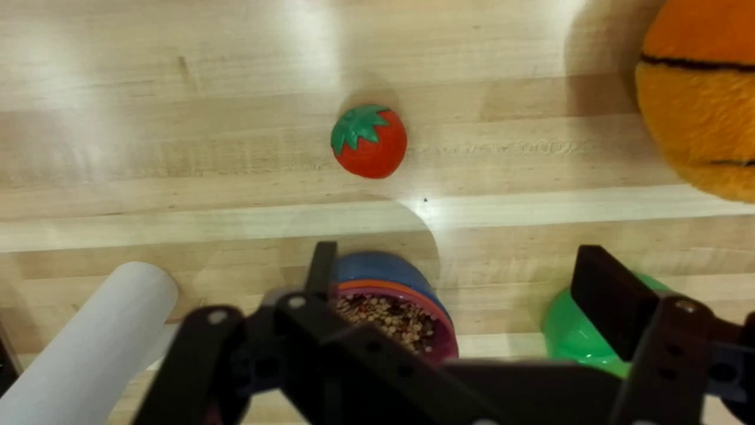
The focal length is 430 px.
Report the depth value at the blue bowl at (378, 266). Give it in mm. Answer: Approximately 296 millimeters.
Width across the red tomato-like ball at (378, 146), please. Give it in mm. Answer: Somewhere near 44 millimeters.
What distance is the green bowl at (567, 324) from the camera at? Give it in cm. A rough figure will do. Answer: I'd say 32 centimeters.
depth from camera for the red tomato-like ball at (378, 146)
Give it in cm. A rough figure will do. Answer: Somewhere near 24 centimeters.
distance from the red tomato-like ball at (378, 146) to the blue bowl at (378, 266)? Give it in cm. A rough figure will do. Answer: It comes to 9 centimeters.
